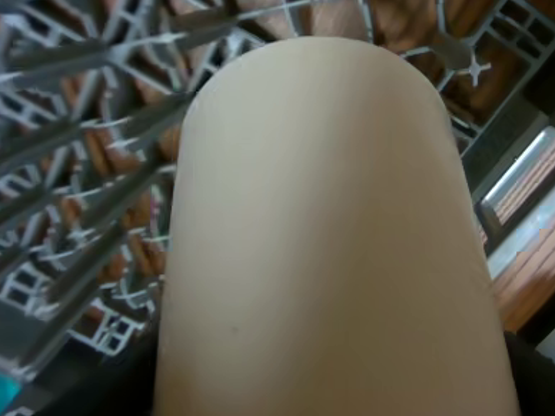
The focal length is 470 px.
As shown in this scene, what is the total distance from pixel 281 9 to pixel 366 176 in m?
0.195

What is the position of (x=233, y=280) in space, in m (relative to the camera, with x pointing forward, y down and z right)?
(0.076, 0.011, -0.007)

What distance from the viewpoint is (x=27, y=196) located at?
32.1 cm

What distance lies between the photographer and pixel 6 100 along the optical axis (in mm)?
295

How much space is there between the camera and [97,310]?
365 millimetres

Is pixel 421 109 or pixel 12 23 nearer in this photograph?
pixel 421 109

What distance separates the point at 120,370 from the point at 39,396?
298 mm

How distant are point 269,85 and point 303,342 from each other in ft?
0.167

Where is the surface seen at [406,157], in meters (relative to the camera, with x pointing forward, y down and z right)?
(0.084, -0.009, 0.024)

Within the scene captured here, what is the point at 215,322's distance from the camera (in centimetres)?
7.5

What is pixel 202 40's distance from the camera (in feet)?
0.841

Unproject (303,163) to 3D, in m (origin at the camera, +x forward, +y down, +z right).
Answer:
(0.081, -0.008, 0.005)

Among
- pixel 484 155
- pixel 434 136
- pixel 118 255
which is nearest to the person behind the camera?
pixel 434 136

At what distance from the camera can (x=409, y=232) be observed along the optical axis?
0.077 m

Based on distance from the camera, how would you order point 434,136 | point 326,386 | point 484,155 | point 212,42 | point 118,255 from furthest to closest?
point 118,255, point 212,42, point 484,155, point 434,136, point 326,386

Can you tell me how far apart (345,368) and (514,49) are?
0.233 m

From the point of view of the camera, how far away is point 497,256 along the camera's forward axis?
0.190m

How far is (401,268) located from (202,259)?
0.111ft

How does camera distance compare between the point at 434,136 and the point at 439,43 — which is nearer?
the point at 434,136

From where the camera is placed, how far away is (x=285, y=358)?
6.7cm

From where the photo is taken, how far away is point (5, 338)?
1.124 ft

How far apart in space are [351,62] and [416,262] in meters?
0.043
